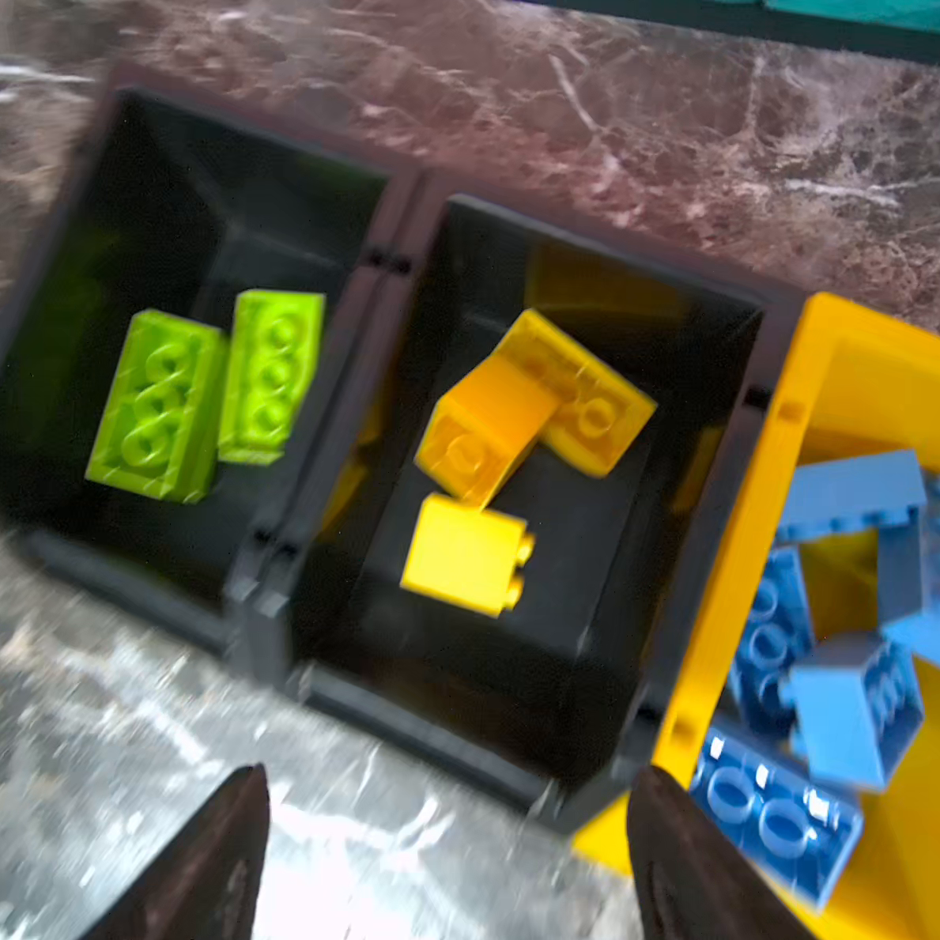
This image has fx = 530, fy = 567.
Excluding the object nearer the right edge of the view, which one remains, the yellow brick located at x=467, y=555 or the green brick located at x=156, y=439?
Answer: the green brick
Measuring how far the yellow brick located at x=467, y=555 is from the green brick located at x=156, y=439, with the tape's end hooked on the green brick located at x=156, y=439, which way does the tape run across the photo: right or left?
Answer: right
